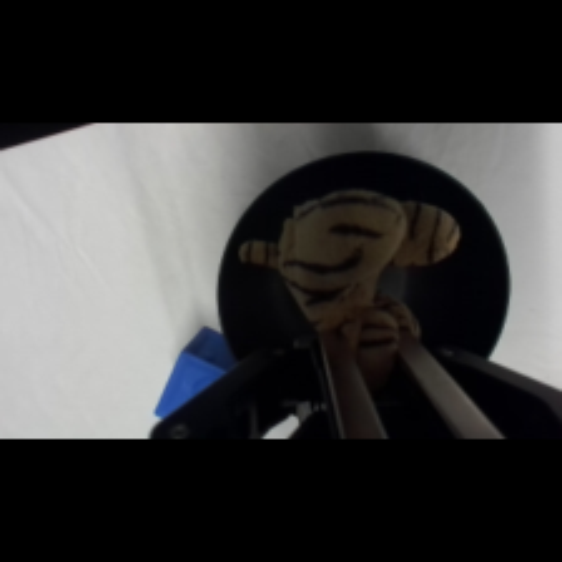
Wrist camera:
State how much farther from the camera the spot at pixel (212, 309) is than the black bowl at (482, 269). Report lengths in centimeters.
6.8 centimeters.
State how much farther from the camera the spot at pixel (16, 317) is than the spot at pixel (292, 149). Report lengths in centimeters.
3.9 centimeters.
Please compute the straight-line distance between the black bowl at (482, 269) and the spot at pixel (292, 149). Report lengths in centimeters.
15.5 centimeters.
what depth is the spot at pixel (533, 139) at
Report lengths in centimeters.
21.8 centimeters.
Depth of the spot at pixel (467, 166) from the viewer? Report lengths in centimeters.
22.4 centimeters.
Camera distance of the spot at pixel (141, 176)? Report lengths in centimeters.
24.0 centimeters.
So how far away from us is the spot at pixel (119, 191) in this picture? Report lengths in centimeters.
24.3 centimeters.
